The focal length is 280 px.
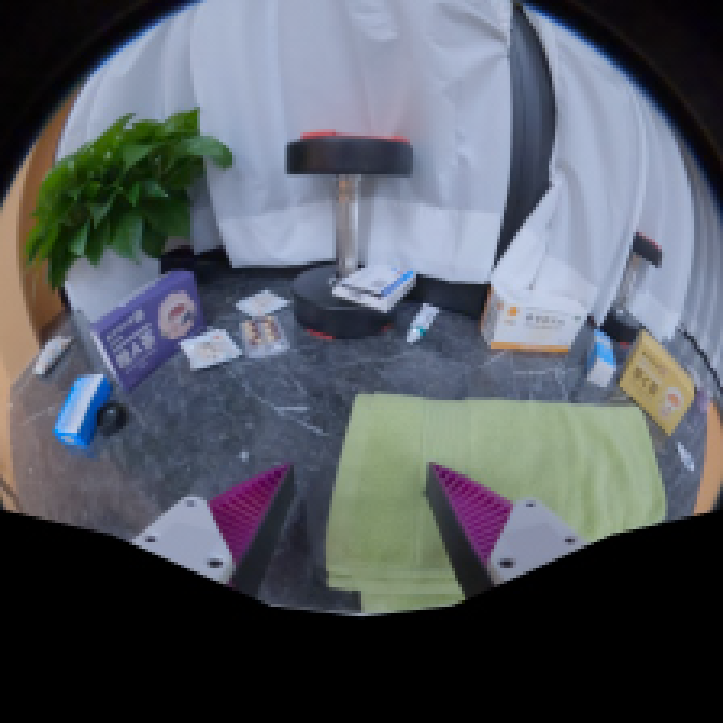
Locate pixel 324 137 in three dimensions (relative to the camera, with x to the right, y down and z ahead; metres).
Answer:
(-0.039, -0.235, 0.225)

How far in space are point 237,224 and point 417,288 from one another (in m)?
0.33

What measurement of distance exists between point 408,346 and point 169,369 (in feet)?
1.07

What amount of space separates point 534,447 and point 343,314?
0.27 meters

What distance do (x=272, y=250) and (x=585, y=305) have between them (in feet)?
1.83

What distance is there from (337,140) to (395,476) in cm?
32.3

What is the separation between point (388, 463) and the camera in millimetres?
218

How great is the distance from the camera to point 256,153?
31.9cm

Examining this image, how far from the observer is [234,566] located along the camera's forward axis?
6.3 cm

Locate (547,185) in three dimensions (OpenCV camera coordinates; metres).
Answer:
(0.277, -0.262, 0.287)

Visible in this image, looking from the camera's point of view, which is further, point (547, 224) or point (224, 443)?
point (547, 224)

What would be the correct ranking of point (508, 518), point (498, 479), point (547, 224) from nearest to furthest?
point (508, 518), point (498, 479), point (547, 224)

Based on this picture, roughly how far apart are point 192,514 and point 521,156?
1.618 ft

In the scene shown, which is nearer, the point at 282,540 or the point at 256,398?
the point at 282,540

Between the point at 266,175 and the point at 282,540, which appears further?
the point at 266,175

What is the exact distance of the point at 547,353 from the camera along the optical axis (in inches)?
14.96

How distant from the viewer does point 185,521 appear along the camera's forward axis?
0.254 feet

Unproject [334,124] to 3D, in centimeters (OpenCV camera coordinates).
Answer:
(-4.0, -33.8, 29.4)

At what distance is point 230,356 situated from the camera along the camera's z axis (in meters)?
0.34

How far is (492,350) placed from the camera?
1.242 feet

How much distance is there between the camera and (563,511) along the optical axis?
0.17 m

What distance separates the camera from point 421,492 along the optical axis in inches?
7.75

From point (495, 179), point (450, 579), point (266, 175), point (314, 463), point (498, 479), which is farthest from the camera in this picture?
point (266, 175)
